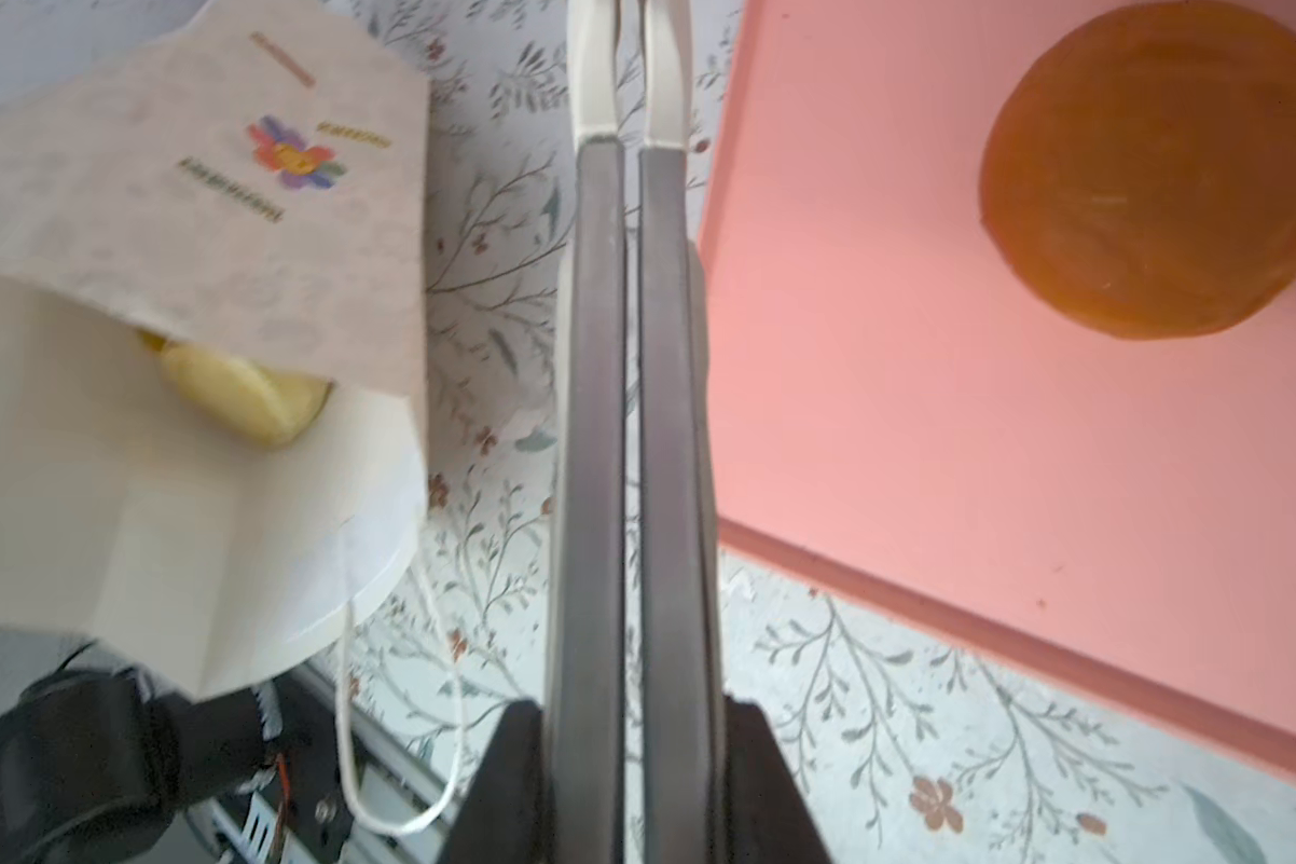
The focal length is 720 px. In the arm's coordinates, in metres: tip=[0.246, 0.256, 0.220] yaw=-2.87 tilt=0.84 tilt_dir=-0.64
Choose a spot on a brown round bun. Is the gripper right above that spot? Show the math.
Brown round bun: pixel (1172, 141)
Going straight down, the gripper lands at: (950, 563)
Error right in the image ≈ 0.075 m
Error up in the image ≈ 0.115 m
Image right, in the arm's axes = (cos(yaw), sin(yaw)) = (cos(-2.87), sin(-2.87)) = (-0.963, -0.268)
Image up, in the arm's axes = (-sin(yaw), cos(yaw)) = (0.268, -0.963)
Move = error right × image right + error up × image up = 0.075 × (-0.963, -0.268) + 0.115 × (0.268, -0.963) = (-0.041, -0.131) m
Goal = tip + move = (0.246, 0.256) + (-0.041, -0.131) = (0.205, 0.125) m
Length of the move = √((-0.041)² + (-0.131)²) = 0.137 m
Lined up (within 0.02 m)? 0.137 ≥ 0.02, so no
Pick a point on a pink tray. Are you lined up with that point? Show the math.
Pink tray: pixel (1294, 532)
Going straight down, the gripper lands at: (950, 563)
Error right in the image ≈ 0.096 m
Error up in the image ≈ 0.015 m
Image right, in the arm's axes = (cos(yaw), sin(yaw)) = (cos(-2.87), sin(-2.87)) = (-0.963, -0.268)
Image up, in the arm's axes = (-sin(yaw), cos(yaw)) = (0.268, -0.963)
Move = error right × image right + error up × image up = 0.096 × (-0.963, -0.268) + 0.015 × (0.268, -0.963) = (-0.088, -0.040) m
Goal = tip + move = (0.246, 0.256) + (-0.088, -0.040) = (0.158, 0.216) m
Length of the move = √((-0.088)² + (-0.040)²) = 0.097 m
Lined up (within 0.02 m)? 0.097 ≥ 0.02, so no
